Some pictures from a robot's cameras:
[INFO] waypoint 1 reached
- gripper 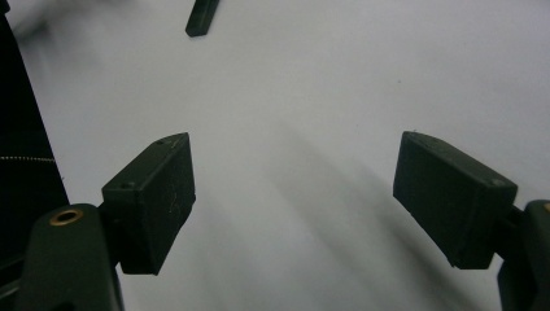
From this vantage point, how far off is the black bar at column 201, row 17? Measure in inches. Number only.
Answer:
8.4
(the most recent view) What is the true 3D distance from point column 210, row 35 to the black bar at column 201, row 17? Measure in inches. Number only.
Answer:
0.6
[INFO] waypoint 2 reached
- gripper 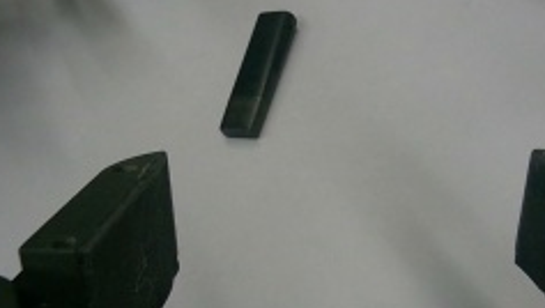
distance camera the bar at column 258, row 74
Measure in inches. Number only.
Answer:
8.5
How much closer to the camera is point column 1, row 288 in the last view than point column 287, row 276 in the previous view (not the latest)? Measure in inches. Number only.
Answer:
1.9
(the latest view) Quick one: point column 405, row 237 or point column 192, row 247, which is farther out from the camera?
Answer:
point column 192, row 247
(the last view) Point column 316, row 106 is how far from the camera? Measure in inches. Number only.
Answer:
8.0
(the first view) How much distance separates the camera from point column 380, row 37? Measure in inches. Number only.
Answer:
6.2
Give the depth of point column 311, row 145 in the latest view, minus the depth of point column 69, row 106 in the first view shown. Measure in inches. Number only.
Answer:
-1.6
